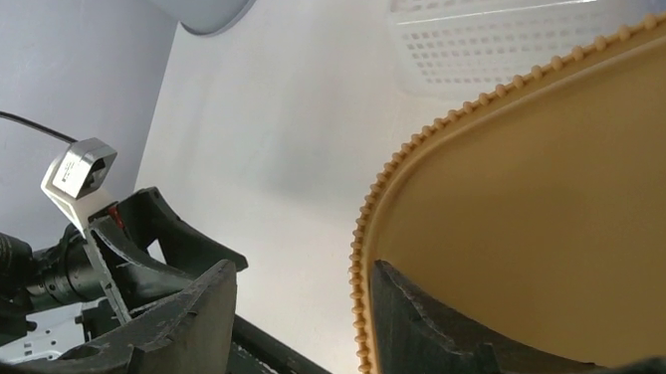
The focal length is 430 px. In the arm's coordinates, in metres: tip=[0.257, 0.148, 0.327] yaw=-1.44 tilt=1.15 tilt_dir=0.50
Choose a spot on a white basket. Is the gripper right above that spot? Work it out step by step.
White basket: at (476, 30)
Where the gripper would land: (521, 273)
Error right in the picture ≈ -0.006 m
Error up in the picture ≈ 0.207 m
Picture right, in the arm's axes = (cos(yaw), sin(yaw)) = (cos(-1.44), sin(-1.44)) = (0.130, -0.991)
Picture up, in the arm's axes = (-sin(yaw), cos(yaw)) = (0.991, 0.130)
Move = error right * picture right + error up * picture up = -0.006 * (0.130, -0.991) + 0.207 * (0.991, 0.130) = (0.204, 0.033) m
Target = tip + move = (0.257, 0.148) + (0.204, 0.033) = (0.461, 0.181) m
Length of the move = sqrt(0.204^2 + 0.033^2) = 0.207 m
Lined up (within 0.02 m)? 0.207 >= 0.02, so no
